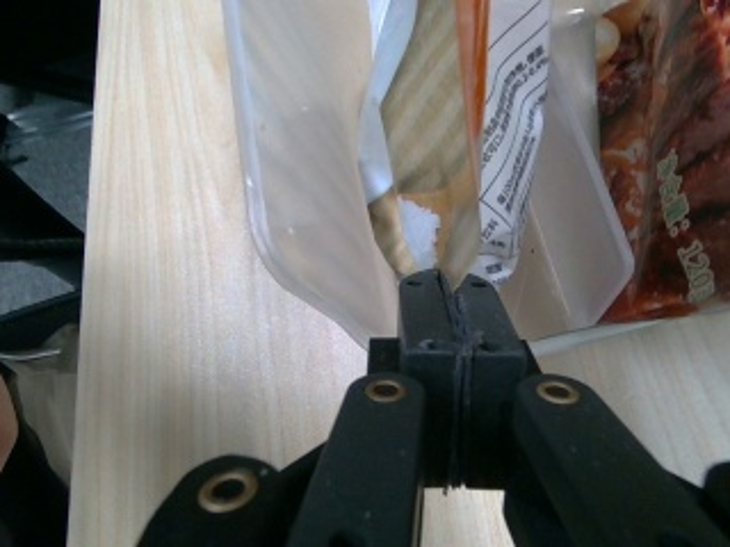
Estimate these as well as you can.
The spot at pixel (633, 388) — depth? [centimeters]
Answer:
15 centimeters.
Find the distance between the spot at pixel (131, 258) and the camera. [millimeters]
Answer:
212 millimeters.
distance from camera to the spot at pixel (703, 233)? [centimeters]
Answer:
11 centimeters.
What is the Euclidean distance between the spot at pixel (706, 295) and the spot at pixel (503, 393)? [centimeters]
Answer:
7 centimeters.
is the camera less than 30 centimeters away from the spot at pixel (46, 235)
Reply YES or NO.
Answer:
NO.
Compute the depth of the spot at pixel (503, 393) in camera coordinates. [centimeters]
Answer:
7 centimeters.
